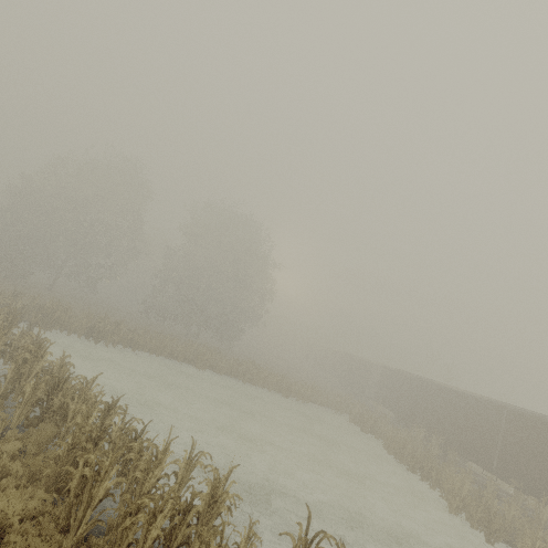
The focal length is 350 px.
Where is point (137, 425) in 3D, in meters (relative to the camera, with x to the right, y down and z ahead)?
(-5.32, 5.91, 14.43)

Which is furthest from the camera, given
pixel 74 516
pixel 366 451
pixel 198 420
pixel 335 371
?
pixel 335 371

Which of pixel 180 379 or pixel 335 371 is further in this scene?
pixel 335 371

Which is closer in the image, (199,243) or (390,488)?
(390,488)

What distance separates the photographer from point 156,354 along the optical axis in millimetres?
29169

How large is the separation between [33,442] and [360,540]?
10.1m

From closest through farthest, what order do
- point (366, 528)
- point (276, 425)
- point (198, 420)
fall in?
point (366, 528) < point (198, 420) < point (276, 425)

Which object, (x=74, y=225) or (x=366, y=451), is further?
(x=74, y=225)

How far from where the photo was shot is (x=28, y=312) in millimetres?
22447

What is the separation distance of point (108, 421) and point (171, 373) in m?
16.2

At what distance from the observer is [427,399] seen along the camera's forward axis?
27995 mm

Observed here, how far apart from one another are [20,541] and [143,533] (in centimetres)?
195

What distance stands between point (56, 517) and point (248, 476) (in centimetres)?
777

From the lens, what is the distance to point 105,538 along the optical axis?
720 cm

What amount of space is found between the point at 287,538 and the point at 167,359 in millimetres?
21580

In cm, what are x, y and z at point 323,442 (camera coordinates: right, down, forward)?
(317, 1068, 2315)

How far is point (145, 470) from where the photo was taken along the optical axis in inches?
353

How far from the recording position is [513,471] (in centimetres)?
1836

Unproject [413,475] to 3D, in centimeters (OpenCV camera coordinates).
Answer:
(839, 1200, 2166)
